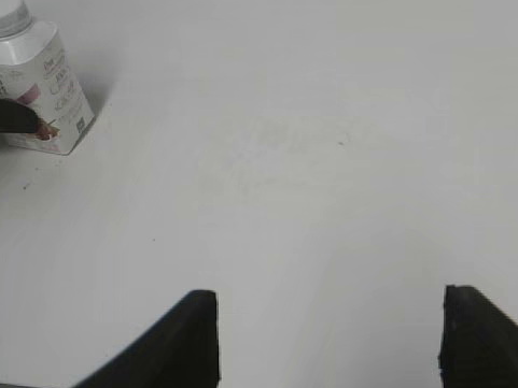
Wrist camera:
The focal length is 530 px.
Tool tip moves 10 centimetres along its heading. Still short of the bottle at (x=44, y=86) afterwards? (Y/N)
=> Y.
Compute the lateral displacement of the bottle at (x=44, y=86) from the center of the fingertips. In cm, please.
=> 21.2 centimetres to the left.
